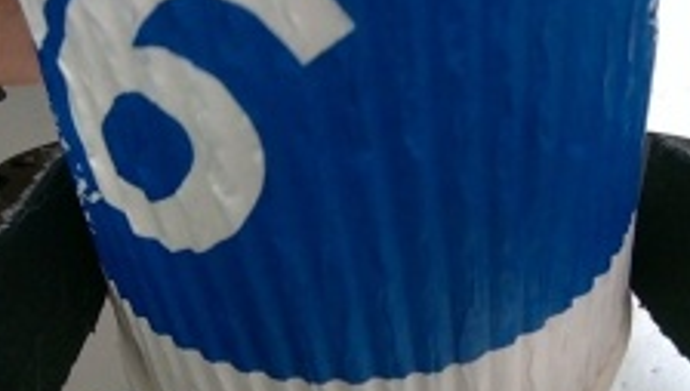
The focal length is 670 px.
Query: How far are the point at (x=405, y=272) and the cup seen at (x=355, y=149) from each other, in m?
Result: 0.014m
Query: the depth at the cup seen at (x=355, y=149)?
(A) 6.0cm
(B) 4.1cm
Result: A
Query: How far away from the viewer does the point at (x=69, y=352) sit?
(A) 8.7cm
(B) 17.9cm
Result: A
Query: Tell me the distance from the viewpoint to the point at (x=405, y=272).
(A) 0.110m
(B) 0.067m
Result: B
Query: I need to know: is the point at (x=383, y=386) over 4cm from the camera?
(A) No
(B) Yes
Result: B
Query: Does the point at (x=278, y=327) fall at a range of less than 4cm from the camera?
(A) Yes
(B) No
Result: B
